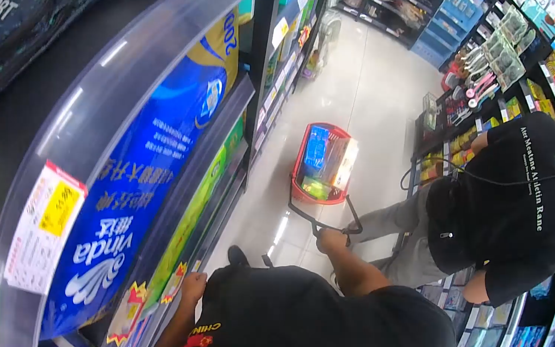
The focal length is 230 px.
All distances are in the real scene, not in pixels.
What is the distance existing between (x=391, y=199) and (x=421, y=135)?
649 mm

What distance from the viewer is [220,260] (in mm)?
1303

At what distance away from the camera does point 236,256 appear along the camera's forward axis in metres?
1.31

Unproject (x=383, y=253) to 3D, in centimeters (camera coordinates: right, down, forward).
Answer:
(83.6, 62.4, 158.8)

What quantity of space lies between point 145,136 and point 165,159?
0.07 m

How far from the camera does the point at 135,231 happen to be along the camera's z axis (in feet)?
0.91

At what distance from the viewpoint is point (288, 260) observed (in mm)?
1469

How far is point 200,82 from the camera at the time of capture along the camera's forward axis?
0.963 ft

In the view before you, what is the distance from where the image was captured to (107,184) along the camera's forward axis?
0.18 m

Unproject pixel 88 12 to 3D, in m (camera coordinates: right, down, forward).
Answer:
(-0.187, -0.163, 0.128)

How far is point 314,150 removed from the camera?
1227mm

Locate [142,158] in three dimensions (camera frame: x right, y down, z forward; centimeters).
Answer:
(-15.6, -1.5, 23.5)

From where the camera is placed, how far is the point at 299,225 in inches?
66.00

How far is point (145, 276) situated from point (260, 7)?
1.593 ft

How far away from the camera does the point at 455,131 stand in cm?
128.1
